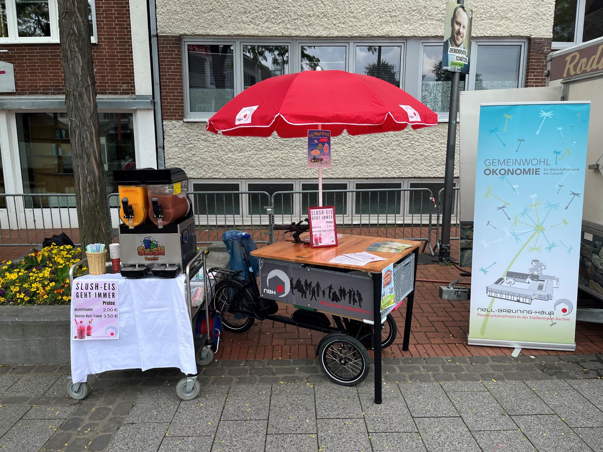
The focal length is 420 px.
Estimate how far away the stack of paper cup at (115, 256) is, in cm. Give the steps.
Edges: (114, 243), (115, 273)
Actual size ≈ 23.9 cm
Apparent size = √((115 − 114)² + (273 − 243)²) = 30 px
Depth = focal length × actual size / apparent size = 420 × 23.9 / 30 = 334.6 cm
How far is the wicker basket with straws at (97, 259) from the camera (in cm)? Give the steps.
Edges: (95, 243), (99, 274)
Actual size ≈ 24.6 cm
Apparent size = √((99 − 95)² + (274 − 243)²) = 31 px
Depth = focal length × actual size / apparent size = 420 × 24.6 / 31 = 333.3 cm
